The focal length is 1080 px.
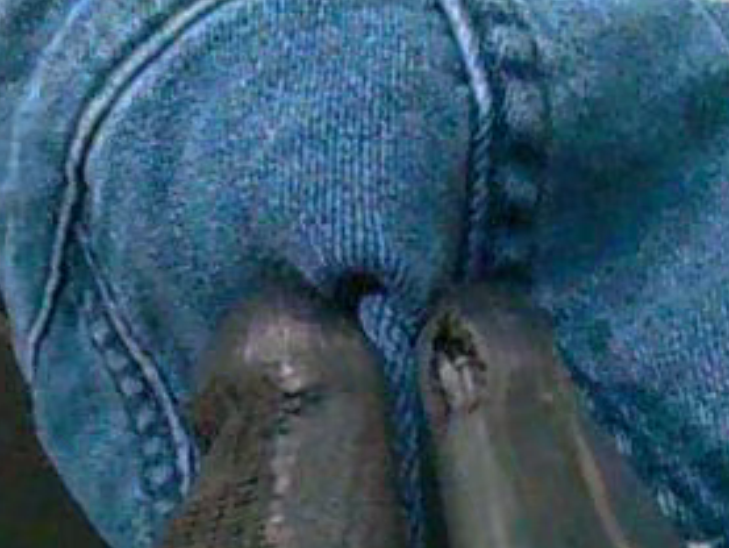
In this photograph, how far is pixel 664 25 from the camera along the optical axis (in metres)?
0.114

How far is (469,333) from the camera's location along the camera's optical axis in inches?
3.39

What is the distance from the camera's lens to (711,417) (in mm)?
97

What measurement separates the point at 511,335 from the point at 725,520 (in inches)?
1.05

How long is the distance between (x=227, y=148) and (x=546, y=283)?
0.109ft

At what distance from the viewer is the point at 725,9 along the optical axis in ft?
0.429

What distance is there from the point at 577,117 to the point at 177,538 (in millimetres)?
58

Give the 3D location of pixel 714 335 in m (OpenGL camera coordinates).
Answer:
(0.032, -0.006, -0.100)

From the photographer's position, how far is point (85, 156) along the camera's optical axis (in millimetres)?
111

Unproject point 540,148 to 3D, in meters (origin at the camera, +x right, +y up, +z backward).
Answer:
(0.017, 0.012, -0.102)

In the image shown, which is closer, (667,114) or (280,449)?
(280,449)

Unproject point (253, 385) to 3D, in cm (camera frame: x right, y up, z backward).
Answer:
(-0.8, -0.8, -7.8)

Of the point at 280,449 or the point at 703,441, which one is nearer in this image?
the point at 280,449

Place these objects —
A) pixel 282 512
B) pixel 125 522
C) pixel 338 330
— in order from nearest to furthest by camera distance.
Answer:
pixel 282 512 < pixel 338 330 < pixel 125 522

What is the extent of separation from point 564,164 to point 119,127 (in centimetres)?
4.4

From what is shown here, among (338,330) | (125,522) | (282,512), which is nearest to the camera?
(282,512)

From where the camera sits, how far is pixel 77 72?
0.368 feet

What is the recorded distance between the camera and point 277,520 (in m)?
0.064

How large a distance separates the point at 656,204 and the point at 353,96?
3.4cm

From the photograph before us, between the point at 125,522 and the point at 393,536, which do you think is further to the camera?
the point at 125,522

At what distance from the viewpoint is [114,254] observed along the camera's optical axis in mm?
109

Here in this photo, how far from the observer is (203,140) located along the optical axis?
0.100 meters

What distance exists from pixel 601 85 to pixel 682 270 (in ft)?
0.065
